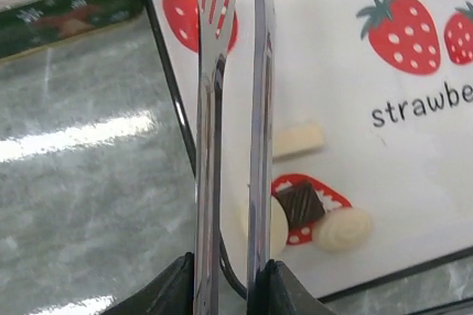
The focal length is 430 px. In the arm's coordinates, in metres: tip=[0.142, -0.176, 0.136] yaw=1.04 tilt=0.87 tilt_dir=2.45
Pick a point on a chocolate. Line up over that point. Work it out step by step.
Chocolate: at (300, 202)
Going straight down, the gripper lands at: (204, 239)
Gap right in the picture ≈ 0.058 m
Gap up in the picture ≈ 0.024 m
Picture right, in the arm's axes = (cos(yaw), sin(yaw)) = (cos(1.04), sin(1.04)) = (0.506, 0.862)
Picture up, in the arm's axes = (-sin(yaw), cos(yaw)) = (-0.862, 0.506)
Move = gap right × picture right + gap up × picture up = 0.058 × (0.506, 0.862) + 0.024 × (-0.862, 0.506) = (0.009, 0.062) m
Target = tip + move = (0.142, -0.176) + (0.009, 0.062) = (0.151, -0.114) m
Distance to move = √(0.009² + 0.062²) = 0.063 m
Lined up already (within 0.02 m)? 0.063 ≥ 0.02, so no
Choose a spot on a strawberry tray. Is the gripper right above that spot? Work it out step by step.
Strawberry tray: at (444, 75)
Going straight down, the gripper lands at: (204, 239)
Gap right in the picture ≈ 0.160 m
Gap up in the picture ≈ 0.110 m
Picture right, in the arm's axes = (cos(yaw), sin(yaw)) = (cos(1.04), sin(1.04)) = (0.506, 0.862)
Picture up, in the arm's axes = (-sin(yaw), cos(yaw)) = (-0.862, 0.506)
Move = gap right × picture right + gap up × picture up = 0.160 × (0.506, 0.862) + 0.110 × (-0.862, 0.506) = (-0.014, 0.194) m
Target = tip + move = (0.142, -0.176) + (-0.014, 0.194) = (0.128, 0.018) m
Distance to move = √((-0.014)² + 0.194²) = 0.195 m
Lined up (within 0.02 m)? 0.195 ≥ 0.02, so no
